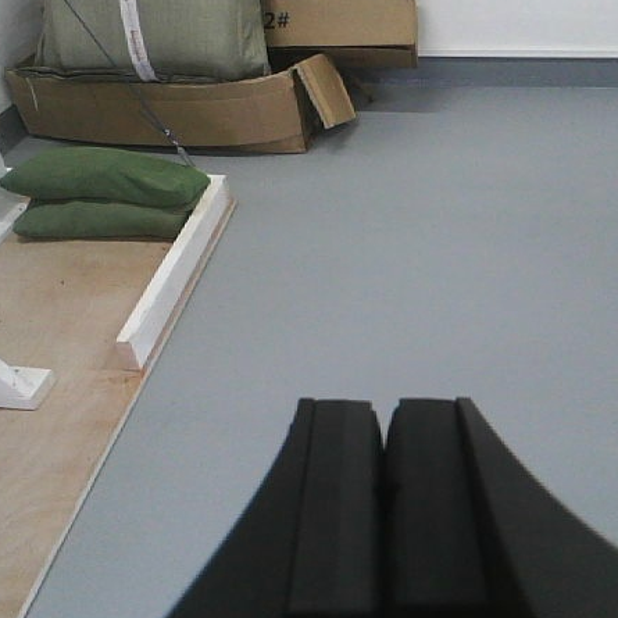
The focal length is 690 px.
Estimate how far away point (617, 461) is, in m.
1.197
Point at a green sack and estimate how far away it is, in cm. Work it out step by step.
Pixel: (61, 174)
Edge pixels: (12, 169), (209, 183)
Size in pixels = √((209 − 12)² + (183 − 169)²) = 197 px
Real size ≈ 47.0 cm
Distance from the camera = focal length × real size ÷ size in pixels = 690 × 47.0 ÷ 197 = 164.6 cm
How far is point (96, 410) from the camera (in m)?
1.298
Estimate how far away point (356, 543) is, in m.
0.098
